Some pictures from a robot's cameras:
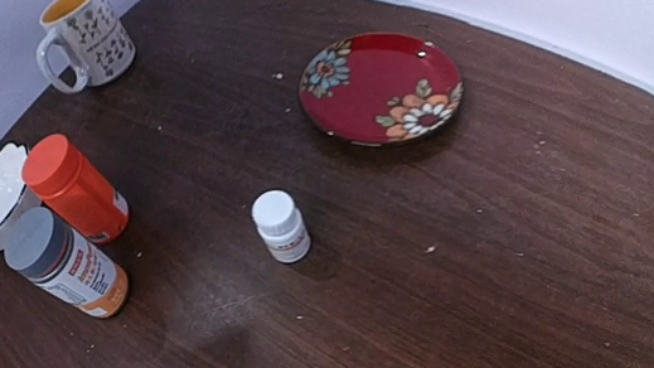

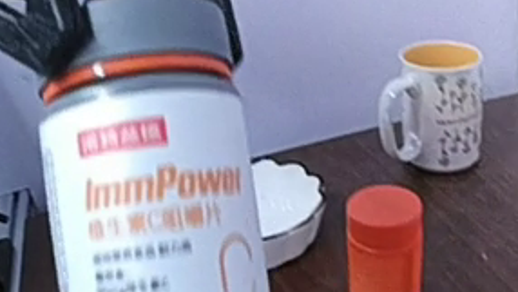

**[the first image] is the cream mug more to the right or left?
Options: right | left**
left

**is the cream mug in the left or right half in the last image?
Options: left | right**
right

